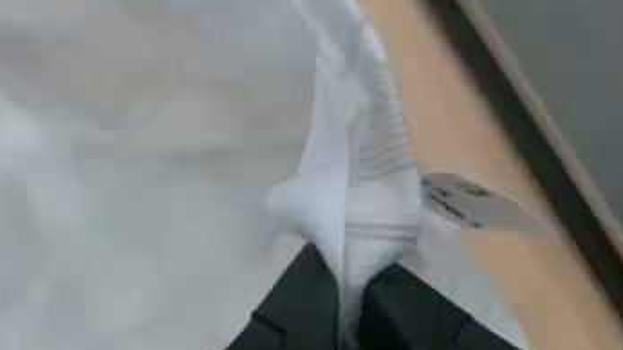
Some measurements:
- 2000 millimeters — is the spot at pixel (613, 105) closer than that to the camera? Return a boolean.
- True
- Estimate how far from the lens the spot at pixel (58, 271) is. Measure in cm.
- Around 41.8 centimeters
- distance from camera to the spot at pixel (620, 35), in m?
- Around 1.293 meters
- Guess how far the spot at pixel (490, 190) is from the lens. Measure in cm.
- Around 40.5 centimeters
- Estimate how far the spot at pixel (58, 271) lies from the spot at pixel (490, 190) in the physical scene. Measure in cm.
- Around 31.3 centimeters
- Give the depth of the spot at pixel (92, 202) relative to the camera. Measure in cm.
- Around 42.0 centimeters
